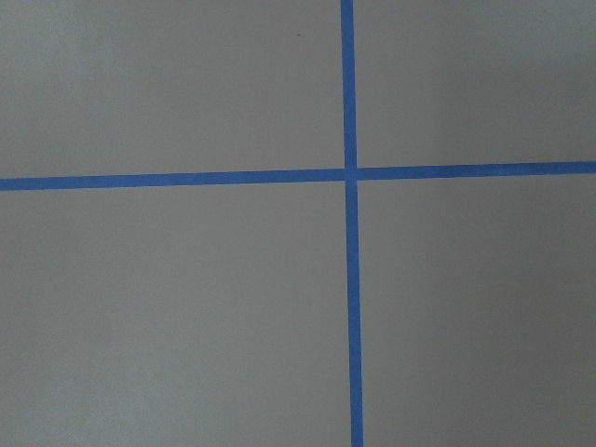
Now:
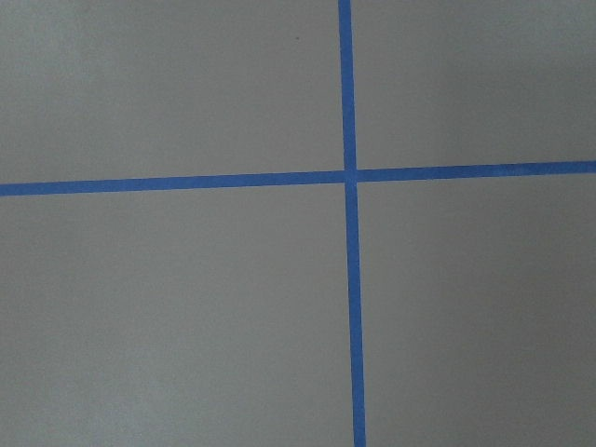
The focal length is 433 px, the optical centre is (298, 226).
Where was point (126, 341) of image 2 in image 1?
[124, 338]
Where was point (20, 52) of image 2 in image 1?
[20, 46]
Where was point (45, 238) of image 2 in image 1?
[43, 234]
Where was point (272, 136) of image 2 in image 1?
[272, 133]
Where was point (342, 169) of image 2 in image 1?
[342, 167]
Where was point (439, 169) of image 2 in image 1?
[439, 168]
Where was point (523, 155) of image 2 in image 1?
[524, 155]
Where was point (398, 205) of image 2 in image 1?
[398, 204]
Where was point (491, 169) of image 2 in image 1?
[491, 168]
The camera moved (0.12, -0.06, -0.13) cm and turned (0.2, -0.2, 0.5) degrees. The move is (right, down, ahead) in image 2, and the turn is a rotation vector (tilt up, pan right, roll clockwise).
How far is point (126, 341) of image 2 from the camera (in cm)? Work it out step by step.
Match in image 1: (124, 338)
Lens distortion: small
With the camera's turn undone = (124, 338) rotated by (-0.2, 0.2, -0.5) degrees = (127, 341)
Disparity in x = 127 - 126 = 1 px, too small to triangulate
Depth by eye ≈ 36.4 cm
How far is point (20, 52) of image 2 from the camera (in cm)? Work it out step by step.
Match in image 1: (20, 46)
Lens distortion: small
With the camera's turn undone = (20, 46) rotated by (-0.2, 0.2, -0.5) degrees = (21, 51)
Disparity in x = 21 - 20 = 1 px, too small to triangulate
Depth by eye ≈ 35.8 cm
